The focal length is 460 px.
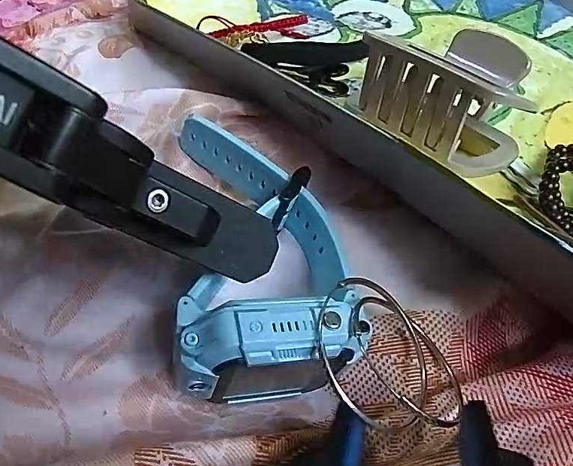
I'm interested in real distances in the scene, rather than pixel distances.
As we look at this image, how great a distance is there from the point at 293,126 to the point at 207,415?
0.388 ft

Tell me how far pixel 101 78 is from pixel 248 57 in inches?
4.16

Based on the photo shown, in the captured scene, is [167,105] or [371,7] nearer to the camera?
[167,105]

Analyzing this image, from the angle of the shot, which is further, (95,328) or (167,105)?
(167,105)

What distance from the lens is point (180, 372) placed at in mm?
119

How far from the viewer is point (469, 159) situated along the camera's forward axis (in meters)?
0.14

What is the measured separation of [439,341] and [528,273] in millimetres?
37

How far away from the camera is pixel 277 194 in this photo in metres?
0.16

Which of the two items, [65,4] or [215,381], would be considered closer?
[215,381]

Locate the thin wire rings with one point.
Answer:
(393, 354)

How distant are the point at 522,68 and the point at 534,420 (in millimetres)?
121

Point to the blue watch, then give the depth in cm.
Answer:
[259, 345], 10.9 cm

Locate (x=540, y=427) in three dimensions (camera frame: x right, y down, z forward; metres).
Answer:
(0.067, 0.052, 0.102)

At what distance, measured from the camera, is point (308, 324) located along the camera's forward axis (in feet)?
0.37

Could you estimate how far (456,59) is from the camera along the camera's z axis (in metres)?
0.16

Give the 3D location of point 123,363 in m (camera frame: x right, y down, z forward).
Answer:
(-0.049, 0.035, 0.126)

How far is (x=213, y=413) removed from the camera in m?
0.12

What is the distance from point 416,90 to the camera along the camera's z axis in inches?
5.29

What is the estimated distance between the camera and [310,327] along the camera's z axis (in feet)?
0.37
